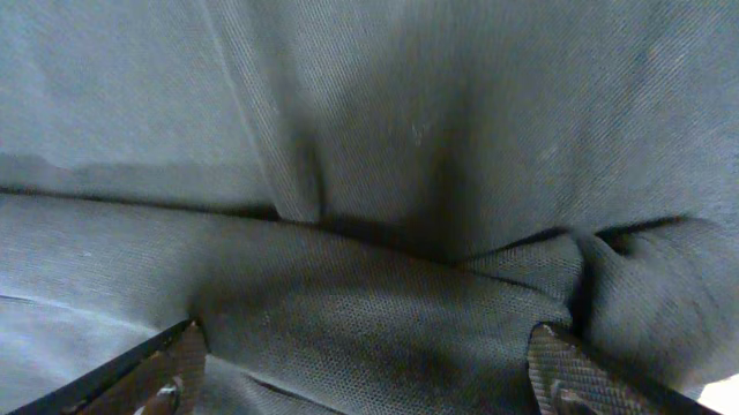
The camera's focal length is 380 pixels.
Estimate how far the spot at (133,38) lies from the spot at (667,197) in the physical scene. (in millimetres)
154 millimetres.
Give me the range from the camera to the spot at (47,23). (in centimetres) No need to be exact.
11 centimetres.
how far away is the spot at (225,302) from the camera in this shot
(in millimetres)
96 millimetres.
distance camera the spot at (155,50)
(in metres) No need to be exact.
0.11 metres.
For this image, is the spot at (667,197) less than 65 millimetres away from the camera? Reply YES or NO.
NO.
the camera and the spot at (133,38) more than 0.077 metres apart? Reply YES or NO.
YES.
